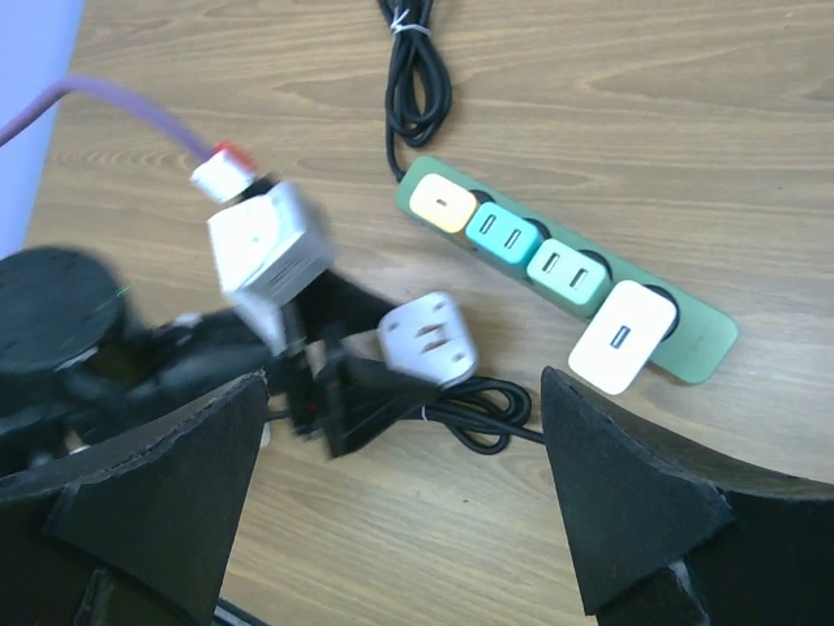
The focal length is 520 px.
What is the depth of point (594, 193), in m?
0.359
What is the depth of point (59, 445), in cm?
24.3
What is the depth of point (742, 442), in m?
0.304
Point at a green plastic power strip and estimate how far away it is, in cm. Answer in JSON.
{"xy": [705, 333], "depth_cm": 29.4}
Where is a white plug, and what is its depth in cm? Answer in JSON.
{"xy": [635, 318], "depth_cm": 25.4}
